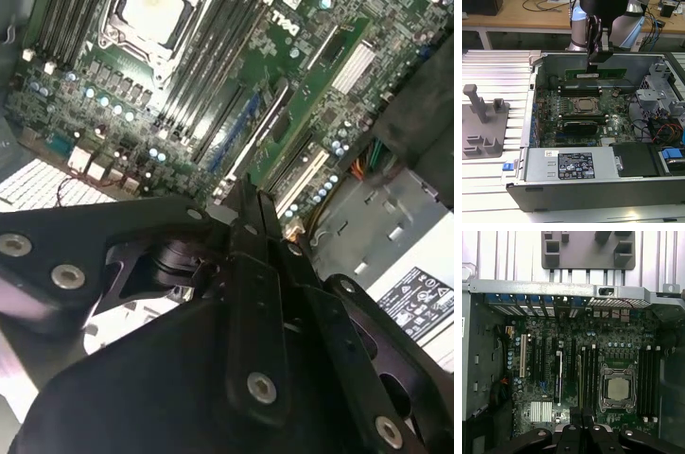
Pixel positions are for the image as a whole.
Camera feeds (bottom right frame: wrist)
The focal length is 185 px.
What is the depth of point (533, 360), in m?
0.376
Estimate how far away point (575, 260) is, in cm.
40.0
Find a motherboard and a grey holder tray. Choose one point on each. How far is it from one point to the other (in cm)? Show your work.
Motherboard: pixel (560, 352), depth ≈ 31.7 cm
Grey holder tray: pixel (588, 249), depth ≈ 40.1 cm
Gap in the image plane ≈ 22.9 cm
Depth gap = 40.1 - 31.7 = 8.4 cm
Total distance = √(gap in the image plane² + depth gap²) = √(22.9² + 8.4²) = 24.4 cm
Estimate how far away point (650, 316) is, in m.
0.389
